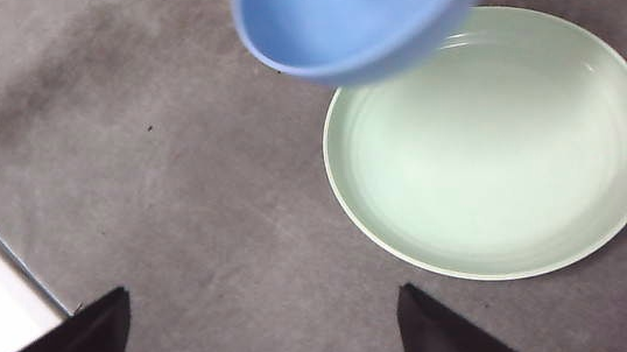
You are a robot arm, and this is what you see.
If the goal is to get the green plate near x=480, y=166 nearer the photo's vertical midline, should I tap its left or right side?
right

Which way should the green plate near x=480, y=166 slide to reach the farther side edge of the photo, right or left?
left

